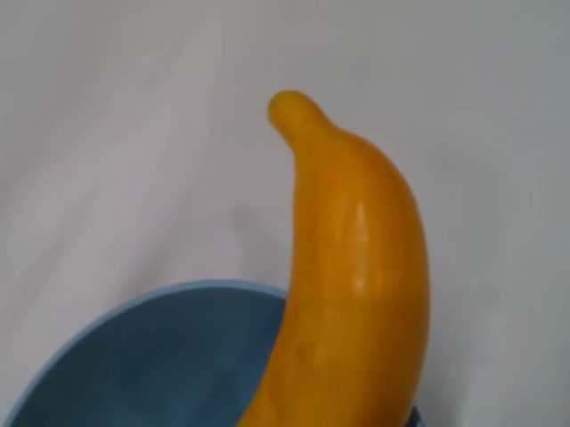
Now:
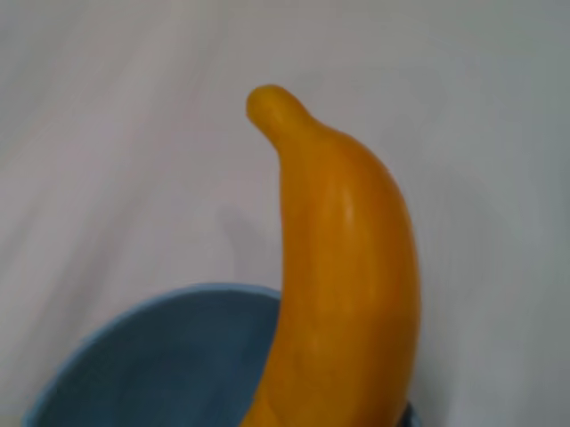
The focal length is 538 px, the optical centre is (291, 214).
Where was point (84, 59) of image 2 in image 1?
[109, 83]
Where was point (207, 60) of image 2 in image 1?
[231, 90]
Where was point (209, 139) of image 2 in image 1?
[233, 170]
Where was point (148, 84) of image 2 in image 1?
[173, 112]
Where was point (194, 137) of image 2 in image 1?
[218, 168]
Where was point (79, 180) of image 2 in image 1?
[107, 206]
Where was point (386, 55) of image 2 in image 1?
[407, 92]
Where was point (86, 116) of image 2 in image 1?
[113, 142]
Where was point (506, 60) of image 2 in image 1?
[526, 102]
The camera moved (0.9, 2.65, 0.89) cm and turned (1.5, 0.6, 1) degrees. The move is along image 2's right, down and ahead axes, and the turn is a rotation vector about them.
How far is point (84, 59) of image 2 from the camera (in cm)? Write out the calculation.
Match in image 1: (109, 83)
Lens distortion: small
With the camera's turn undone = (109, 83) rotated by (-1.5, -0.6, -1) degrees = (102, 101)
Disparity in y = 101 - 59 = 42 px
Pixels from centre = 101 - 214 = -113 px
Depth = (focal length * move down - pixels from centre * move ahead) / disparity = (538 * 2.65 - (-113) * 0.89) / 42 = (1425.7 - (-100.57)) / 42 = 1526.27 / 42 = 36.3 cm
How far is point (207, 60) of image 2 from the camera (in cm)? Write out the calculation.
Match in image 1: (231, 90)
Lens distortion: small
With the camera's turn undone = (231, 90) rotated by (-1.5, -0.6, -1) degrees = (224, 106)
Disparity in y = 106 - 60 = 46 px
Pixels from centre = 106 - 214 = -108 px
Depth = (focal length * move down - pixels from centre * move ahead) / disparity = (538 * 2.65 - (-108) * 0.89) / 46 = (1425.7 - (-96.12)) / 46 = 1521.82 / 46 = 33.1 cm
